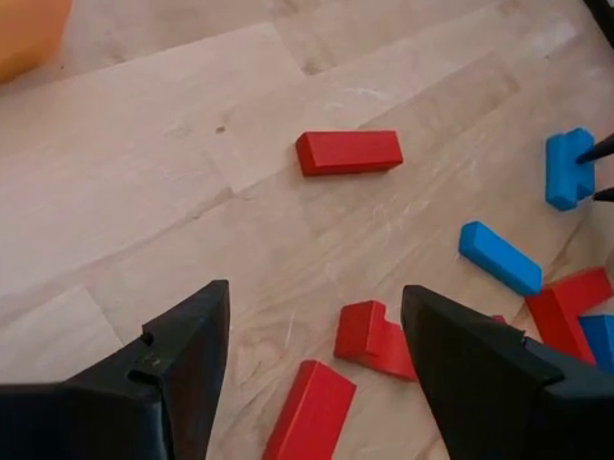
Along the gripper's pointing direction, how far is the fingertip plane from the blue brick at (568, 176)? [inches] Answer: Around 11.3 inches.
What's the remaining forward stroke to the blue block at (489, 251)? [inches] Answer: Around 7.4 inches.
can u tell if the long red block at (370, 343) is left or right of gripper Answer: Right.
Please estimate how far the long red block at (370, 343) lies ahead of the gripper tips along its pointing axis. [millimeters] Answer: Around 94 millimeters.
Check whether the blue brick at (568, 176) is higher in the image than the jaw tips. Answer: Yes.
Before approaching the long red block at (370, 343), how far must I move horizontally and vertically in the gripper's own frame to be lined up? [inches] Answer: Right: 1.5 inches / down: 3.0 inches.
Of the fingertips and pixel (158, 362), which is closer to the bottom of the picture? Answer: Pixel (158, 362).
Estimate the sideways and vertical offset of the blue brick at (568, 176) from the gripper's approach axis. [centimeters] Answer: Right: 26.1 centimeters / down: 2.6 centimeters.
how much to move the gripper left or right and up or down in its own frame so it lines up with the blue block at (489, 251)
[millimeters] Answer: Right: 144 millimeters / down: 61 millimeters.
